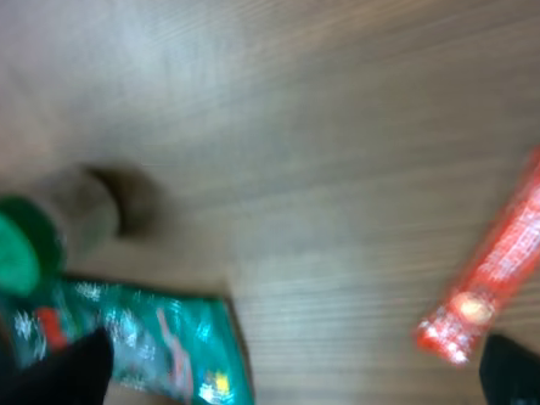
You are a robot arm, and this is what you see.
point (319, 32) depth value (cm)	22.5
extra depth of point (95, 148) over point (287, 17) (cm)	9.8
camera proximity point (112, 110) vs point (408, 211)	point (408, 211)
